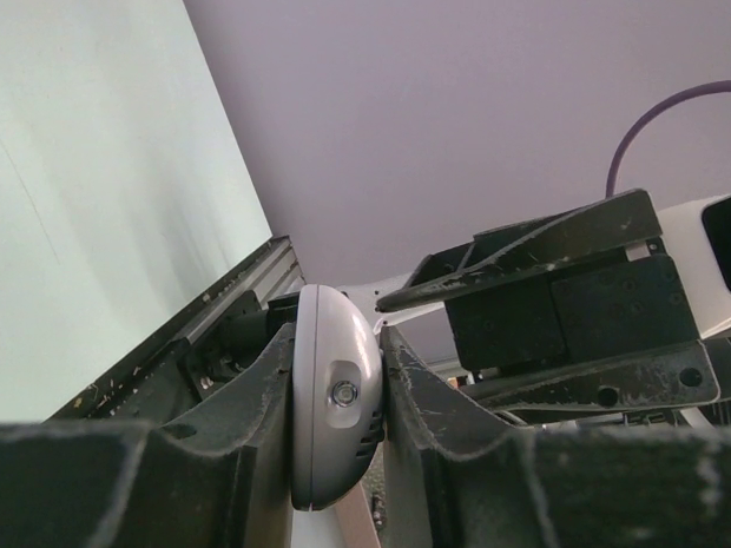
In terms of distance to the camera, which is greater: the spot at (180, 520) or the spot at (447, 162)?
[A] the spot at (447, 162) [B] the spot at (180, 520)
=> [A] the spot at (447, 162)
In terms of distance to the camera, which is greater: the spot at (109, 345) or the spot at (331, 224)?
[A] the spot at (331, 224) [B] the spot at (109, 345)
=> [A] the spot at (331, 224)
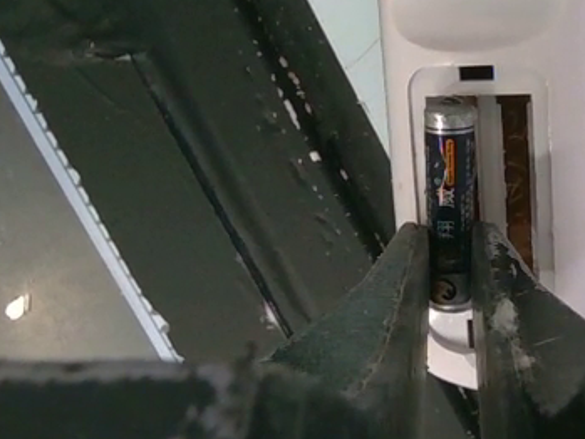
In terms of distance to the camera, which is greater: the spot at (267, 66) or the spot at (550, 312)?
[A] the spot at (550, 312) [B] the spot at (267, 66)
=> [B] the spot at (267, 66)
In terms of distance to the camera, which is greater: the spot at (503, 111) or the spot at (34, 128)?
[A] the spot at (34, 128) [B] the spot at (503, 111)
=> [A] the spot at (34, 128)
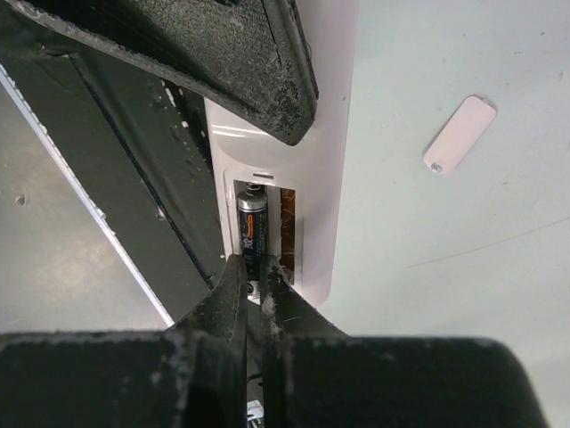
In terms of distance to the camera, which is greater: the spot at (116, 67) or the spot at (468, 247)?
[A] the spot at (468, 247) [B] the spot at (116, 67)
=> [A] the spot at (468, 247)
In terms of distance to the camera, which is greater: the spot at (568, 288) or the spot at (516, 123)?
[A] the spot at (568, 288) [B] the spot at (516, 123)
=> [A] the spot at (568, 288)
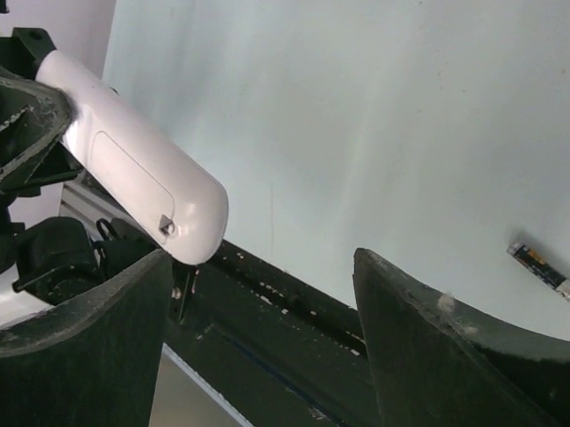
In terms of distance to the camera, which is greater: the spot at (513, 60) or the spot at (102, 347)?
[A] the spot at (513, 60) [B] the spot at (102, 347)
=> [A] the spot at (513, 60)
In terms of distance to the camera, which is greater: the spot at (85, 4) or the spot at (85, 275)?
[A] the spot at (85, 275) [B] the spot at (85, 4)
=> [B] the spot at (85, 4)
